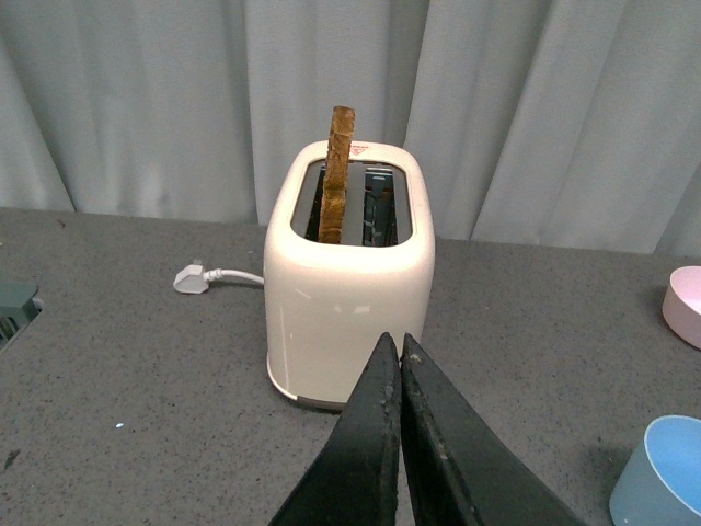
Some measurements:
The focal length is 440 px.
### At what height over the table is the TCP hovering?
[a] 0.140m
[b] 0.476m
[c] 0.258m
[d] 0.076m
[c]

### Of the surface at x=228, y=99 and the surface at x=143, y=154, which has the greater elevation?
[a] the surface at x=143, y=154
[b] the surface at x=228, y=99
[b]

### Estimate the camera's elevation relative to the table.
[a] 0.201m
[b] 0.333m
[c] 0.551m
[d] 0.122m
[b]

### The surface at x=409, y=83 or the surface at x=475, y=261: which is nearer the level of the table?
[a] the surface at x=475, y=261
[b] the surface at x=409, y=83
[a]

